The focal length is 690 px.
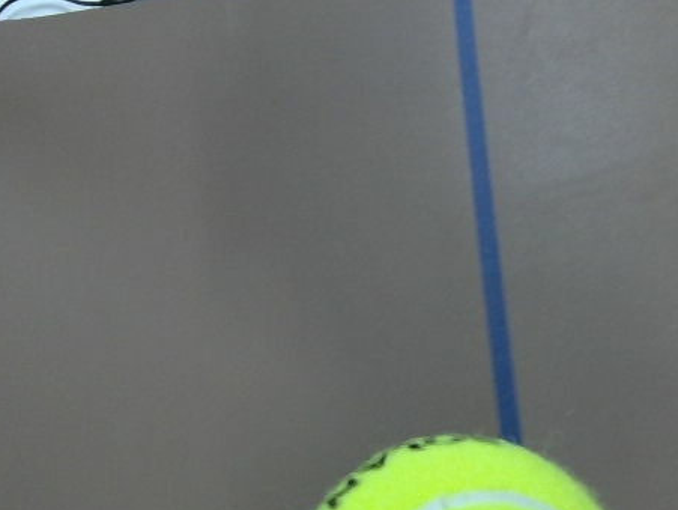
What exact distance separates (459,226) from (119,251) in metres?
0.189

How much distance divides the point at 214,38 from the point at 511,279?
22.7 centimetres

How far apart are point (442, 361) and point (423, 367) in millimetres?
10

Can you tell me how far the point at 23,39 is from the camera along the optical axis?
1.485 ft

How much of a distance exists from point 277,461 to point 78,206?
0.187m

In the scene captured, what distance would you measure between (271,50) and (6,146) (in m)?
0.170

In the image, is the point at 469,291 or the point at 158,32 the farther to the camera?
the point at 158,32

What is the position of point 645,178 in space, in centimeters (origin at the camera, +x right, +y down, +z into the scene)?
(15.6, -3.9, 34.4)

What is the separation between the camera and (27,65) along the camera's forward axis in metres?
0.447

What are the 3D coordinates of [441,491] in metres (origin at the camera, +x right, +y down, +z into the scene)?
(0.021, 0.050, 0.143)

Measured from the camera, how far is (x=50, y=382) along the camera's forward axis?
0.386 m

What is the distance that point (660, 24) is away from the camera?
363mm

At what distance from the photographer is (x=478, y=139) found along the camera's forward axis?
0.369 m

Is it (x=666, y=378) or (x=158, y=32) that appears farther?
(x=158, y=32)

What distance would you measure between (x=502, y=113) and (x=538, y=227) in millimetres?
67

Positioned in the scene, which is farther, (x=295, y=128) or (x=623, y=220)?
(x=295, y=128)

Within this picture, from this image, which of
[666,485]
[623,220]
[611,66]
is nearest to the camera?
[666,485]

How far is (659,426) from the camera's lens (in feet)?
1.023

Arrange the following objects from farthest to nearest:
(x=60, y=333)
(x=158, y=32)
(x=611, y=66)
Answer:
1. (x=158, y=32)
2. (x=60, y=333)
3. (x=611, y=66)

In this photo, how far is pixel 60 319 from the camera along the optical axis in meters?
0.395

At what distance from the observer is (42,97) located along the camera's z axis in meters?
0.438

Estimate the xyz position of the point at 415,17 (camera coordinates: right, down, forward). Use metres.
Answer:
(0.044, -0.135, 0.397)

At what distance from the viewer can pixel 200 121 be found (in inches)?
16.12
